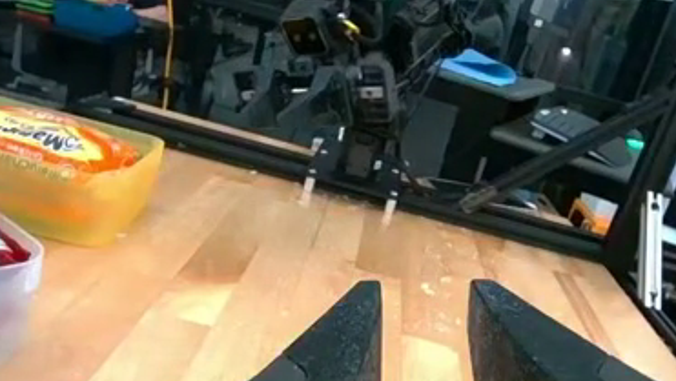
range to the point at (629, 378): 2.6 inches.
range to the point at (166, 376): 14.2 inches.
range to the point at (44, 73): 116.0 inches.
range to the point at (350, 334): 3.2 inches.
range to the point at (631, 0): 142.6 inches.
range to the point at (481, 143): 47.1 inches.
